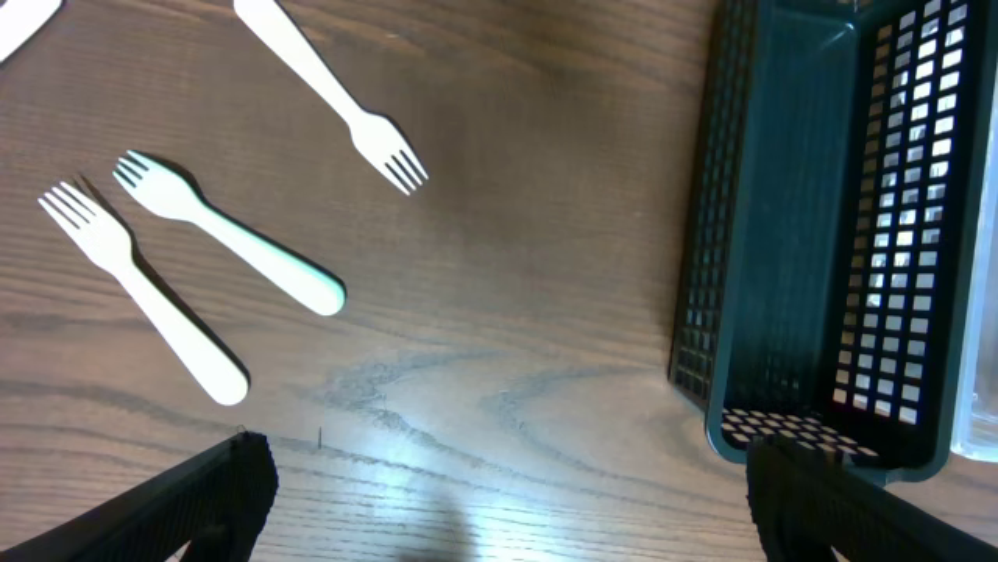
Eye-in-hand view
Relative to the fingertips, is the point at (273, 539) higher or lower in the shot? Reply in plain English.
In the shot, the point at (273, 539) appears lower than the fingertips.
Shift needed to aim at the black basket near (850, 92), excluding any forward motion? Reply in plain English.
Go 235 mm to the right and 37 mm up.
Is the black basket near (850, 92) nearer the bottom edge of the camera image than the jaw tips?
No.
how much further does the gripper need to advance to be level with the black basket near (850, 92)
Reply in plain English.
That'd be 291 mm.
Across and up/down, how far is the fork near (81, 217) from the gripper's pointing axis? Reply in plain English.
In the gripper frame, pointing the fingers straight at the fork near (81, 217) calls for a shift of 253 mm to the left and 26 mm down.
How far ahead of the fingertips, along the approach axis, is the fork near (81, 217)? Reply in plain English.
215 mm more.
